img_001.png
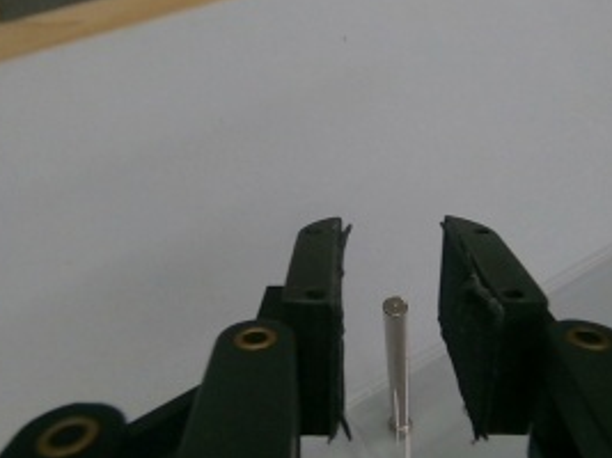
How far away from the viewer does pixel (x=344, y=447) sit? 16.5 cm
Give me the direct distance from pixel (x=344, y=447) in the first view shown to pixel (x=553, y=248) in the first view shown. 11.7 cm
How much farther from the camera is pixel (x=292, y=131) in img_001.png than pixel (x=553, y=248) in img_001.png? 3.2 cm
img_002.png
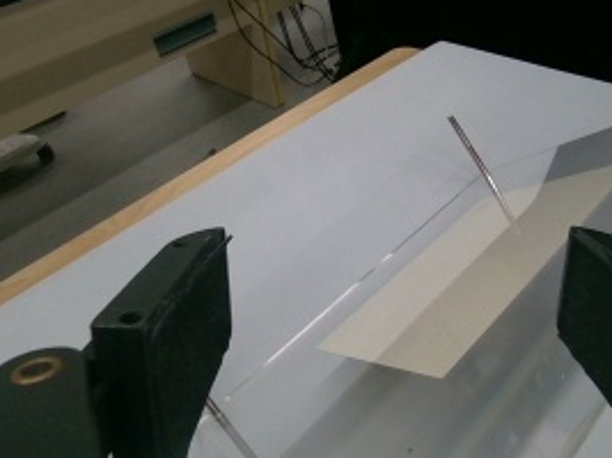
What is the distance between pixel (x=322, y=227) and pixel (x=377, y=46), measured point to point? 119.8 cm
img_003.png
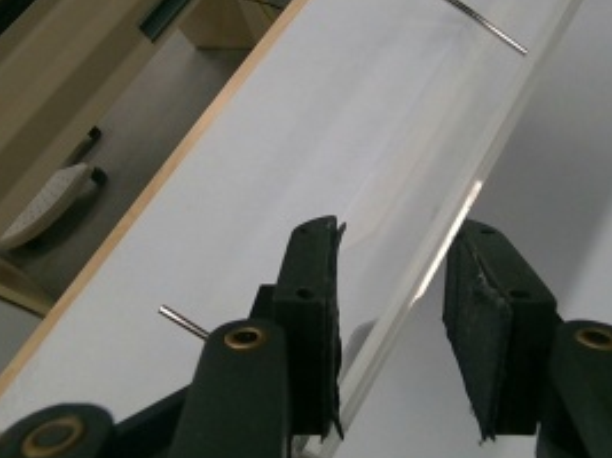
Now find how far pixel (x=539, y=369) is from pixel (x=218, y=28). 199.7 cm
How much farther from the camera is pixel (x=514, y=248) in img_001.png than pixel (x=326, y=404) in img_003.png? 12.1 cm
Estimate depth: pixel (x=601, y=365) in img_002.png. 8.2 cm
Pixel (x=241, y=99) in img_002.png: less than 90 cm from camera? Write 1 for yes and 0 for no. 0
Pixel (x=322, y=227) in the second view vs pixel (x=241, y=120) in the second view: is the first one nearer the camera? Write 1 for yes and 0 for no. 1
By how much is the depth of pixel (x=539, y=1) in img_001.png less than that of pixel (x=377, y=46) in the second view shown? 120.6 cm
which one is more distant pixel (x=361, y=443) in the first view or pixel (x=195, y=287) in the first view Pixel (x=195, y=287) in the first view
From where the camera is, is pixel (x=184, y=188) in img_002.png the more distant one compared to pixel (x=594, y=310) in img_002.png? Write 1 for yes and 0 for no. 1
